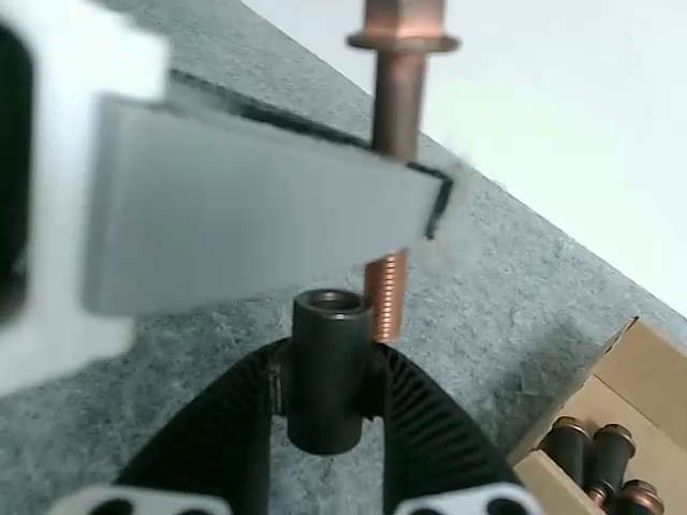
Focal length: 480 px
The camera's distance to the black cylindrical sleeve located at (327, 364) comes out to 107 millimeters.
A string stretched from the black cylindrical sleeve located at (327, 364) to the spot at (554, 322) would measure 278 millimeters.
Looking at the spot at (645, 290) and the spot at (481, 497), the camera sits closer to the spot at (481, 497).
